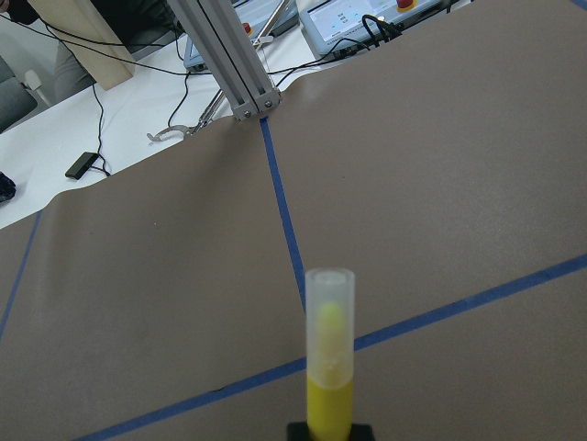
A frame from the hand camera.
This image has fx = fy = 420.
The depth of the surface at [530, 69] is 18 in.
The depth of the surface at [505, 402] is 11 in.
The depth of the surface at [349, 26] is 32 in.
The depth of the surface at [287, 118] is 22 in.
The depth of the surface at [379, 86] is 21 in.
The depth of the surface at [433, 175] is 16 in.
